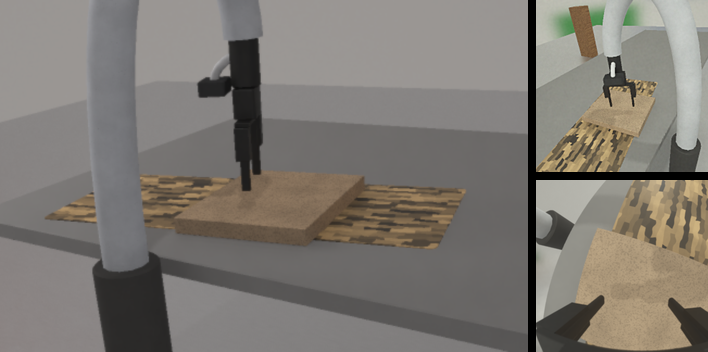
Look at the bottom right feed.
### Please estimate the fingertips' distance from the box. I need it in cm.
approx. 3.1 centimetres

